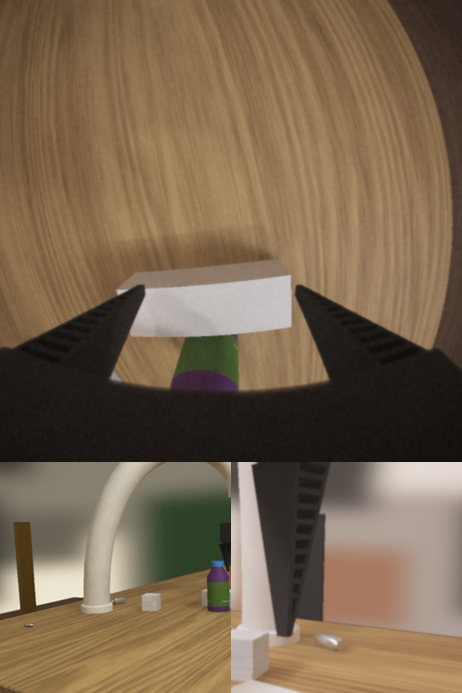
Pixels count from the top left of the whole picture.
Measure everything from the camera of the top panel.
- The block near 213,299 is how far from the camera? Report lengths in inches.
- 6.7 inches.
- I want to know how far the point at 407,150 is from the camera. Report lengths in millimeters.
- 188 millimeters.
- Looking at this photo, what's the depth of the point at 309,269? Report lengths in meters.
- 0.211 meters.
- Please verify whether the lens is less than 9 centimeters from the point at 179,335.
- No.
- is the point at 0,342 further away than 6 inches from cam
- Yes.
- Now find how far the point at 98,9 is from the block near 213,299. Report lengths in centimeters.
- 36.4 centimeters.
